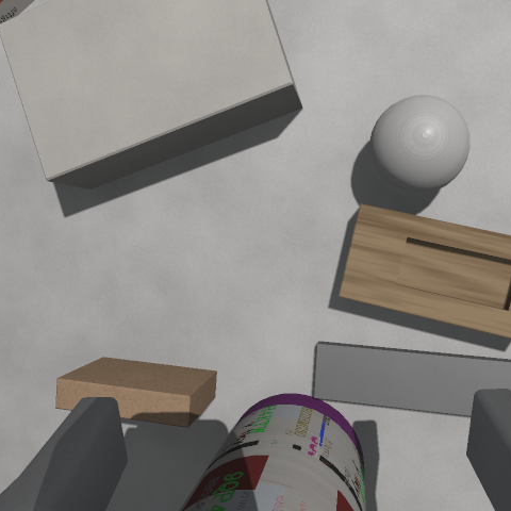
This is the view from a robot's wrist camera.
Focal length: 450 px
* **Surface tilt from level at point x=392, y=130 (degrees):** 38
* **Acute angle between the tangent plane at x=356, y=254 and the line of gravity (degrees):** 90
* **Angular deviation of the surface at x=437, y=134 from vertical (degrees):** 78
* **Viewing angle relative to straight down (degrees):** 13
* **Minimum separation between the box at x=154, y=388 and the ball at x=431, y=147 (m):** 0.119
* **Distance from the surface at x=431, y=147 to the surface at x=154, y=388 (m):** 0.149
